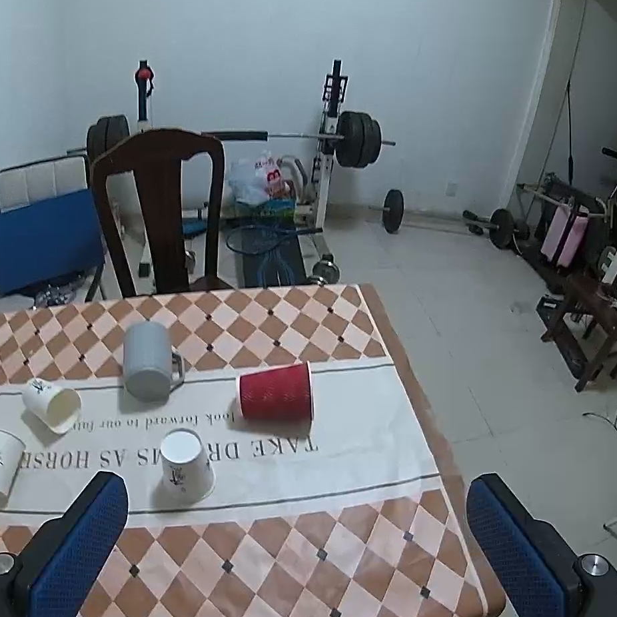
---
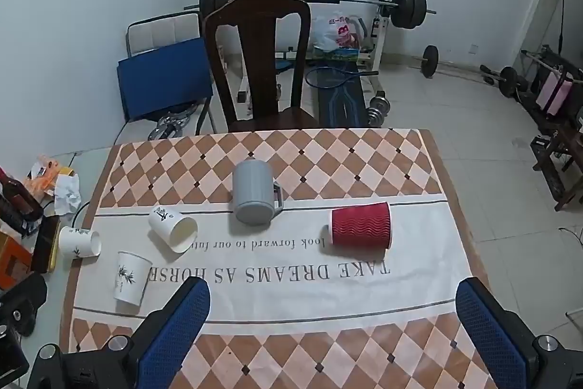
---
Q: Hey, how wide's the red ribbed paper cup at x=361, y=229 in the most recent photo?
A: about 10.5 centimeters
